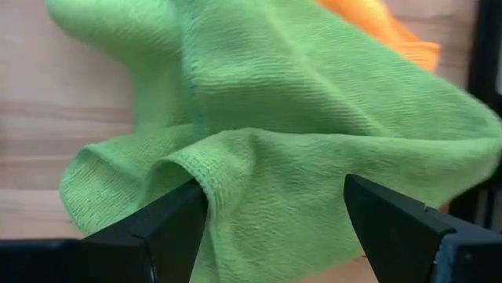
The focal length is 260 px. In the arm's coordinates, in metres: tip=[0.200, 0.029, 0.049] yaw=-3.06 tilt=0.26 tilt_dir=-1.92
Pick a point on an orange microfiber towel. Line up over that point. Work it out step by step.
Orange microfiber towel: at (365, 12)
Going straight down, the gripper lands at: (276, 179)
Error right in the image ≈ 0.065 m
Error up in the image ≈ 0.093 m
Image right, in the arm's axes = (cos(yaw), sin(yaw)) = (cos(-3.06), sin(-3.06)) = (-0.997, -0.082)
Image up, in the arm's axes = (-sin(yaw), cos(yaw)) = (0.082, -0.997)
Move = error right * image right + error up * image up = 0.065 * (-0.997, -0.082) + 0.093 * (0.082, -0.997) = (-0.057, -0.098) m
Goal = tip + move = (0.200, 0.029) + (-0.057, -0.098) = (0.143, -0.069) m
Distance to move = sqrt((-0.057)^2 + (-0.098)^2) = 0.113 m
Lined up before the move (within 0.02 m)? 0.113 >= 0.02, so no
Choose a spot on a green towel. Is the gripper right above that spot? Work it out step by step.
Green towel: at (283, 105)
Going straight down, the gripper lands at: (276, 179)
Error right in the image ≈ 0.004 m
Error up in the image ≈ 0.034 m
Image right, in the arm's axes = (cos(yaw), sin(yaw)) = (cos(-3.06), sin(-3.06)) = (-0.997, -0.082)
Image up, in the arm's axes = (-sin(yaw), cos(yaw)) = (0.082, -0.997)
Move = error right * image right + error up * image up = 0.004 * (-0.997, -0.082) + 0.034 * (0.082, -0.997) = (-0.001, -0.034) m
Goal = tip + move = (0.200, 0.029) + (-0.001, -0.034) = (0.199, -0.005) m
Distance to move = sqrt((-0.001)^2 + (-0.034)^2) = 0.034 m
Lined up (within 0.02 m)? 0.034 >= 0.02, so no
